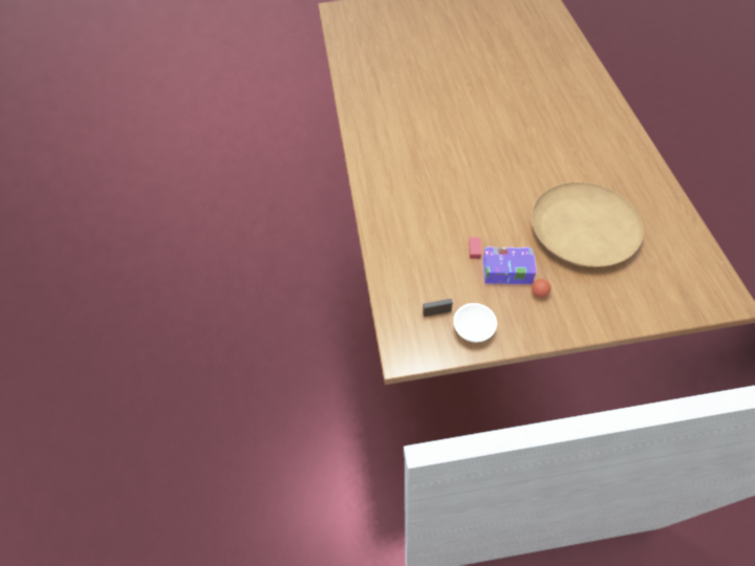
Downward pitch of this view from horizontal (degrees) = 57 deg
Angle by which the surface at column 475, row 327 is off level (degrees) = 0 deg
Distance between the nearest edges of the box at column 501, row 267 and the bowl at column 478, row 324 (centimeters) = 8.0 cm
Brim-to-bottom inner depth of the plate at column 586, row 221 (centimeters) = 3.0 cm
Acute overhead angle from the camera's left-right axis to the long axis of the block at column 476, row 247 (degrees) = 86 deg
